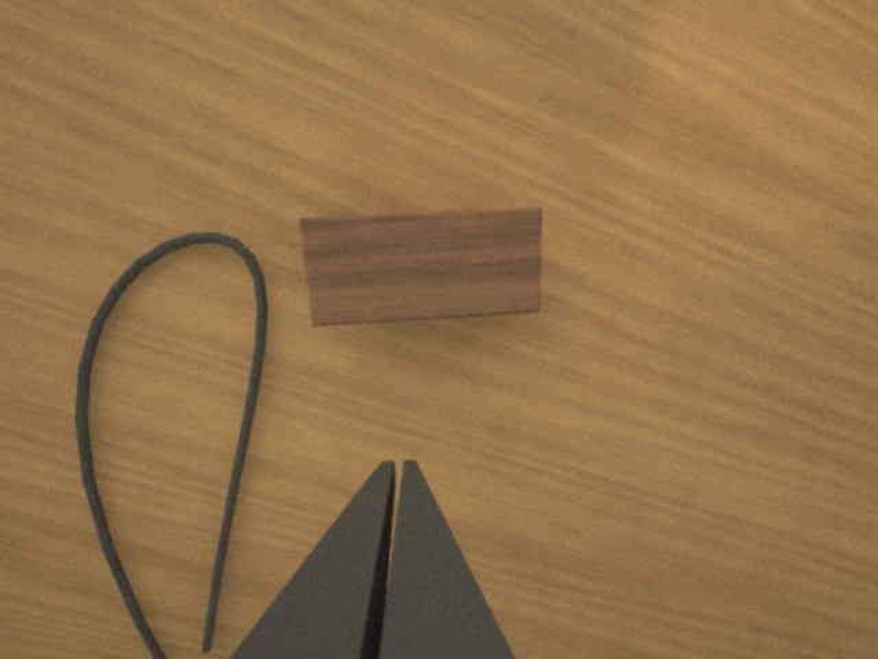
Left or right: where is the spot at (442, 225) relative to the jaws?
right
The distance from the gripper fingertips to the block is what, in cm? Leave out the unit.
6.9
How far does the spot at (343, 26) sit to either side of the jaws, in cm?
left 2.1
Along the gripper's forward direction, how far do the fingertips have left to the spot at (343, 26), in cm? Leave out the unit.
5.1
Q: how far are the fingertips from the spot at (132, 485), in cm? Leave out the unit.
14.4
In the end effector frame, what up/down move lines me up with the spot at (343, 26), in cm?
up 15.2
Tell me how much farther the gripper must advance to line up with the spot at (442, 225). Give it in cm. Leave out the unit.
1.5
